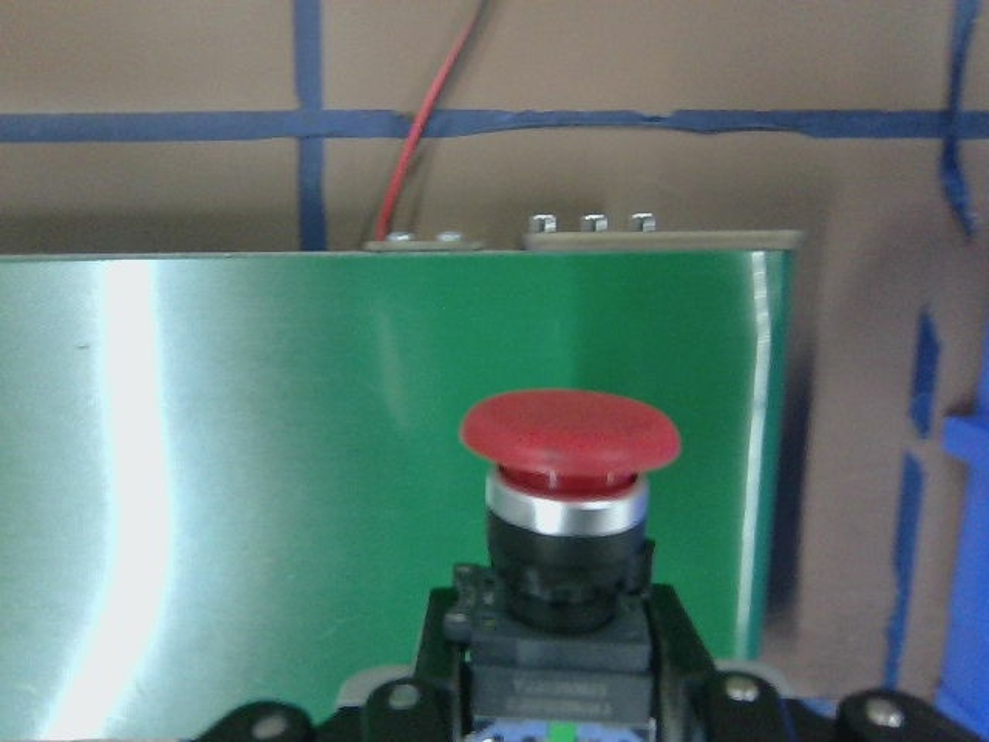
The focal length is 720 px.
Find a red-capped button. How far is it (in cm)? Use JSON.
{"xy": [561, 441], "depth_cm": 13.1}
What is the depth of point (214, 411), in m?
0.211
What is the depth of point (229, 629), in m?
0.224
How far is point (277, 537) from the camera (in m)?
0.219
